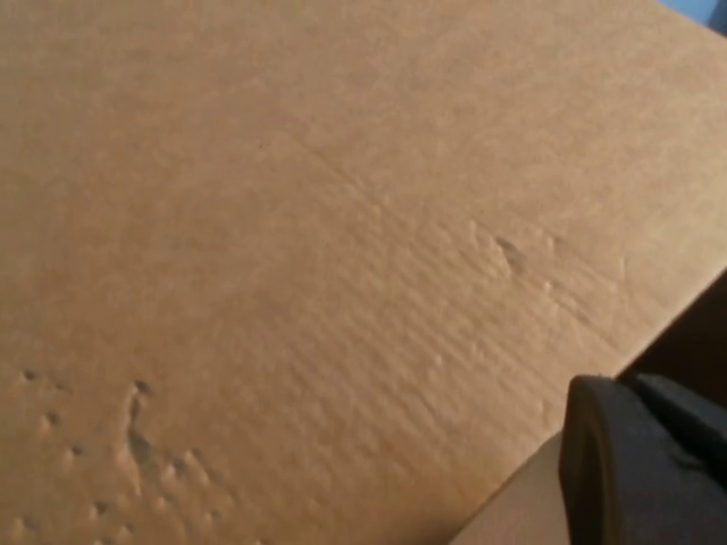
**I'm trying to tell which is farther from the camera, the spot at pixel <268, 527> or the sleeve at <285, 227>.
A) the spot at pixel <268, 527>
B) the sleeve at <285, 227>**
B)

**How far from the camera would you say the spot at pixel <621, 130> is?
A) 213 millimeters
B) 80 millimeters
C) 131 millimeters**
A)

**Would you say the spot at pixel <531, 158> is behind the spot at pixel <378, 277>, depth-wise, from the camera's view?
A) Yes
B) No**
A)

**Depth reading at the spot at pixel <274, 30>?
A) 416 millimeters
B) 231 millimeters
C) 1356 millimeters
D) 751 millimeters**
B)

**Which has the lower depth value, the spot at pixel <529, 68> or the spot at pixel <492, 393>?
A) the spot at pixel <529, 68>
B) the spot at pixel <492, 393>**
B)

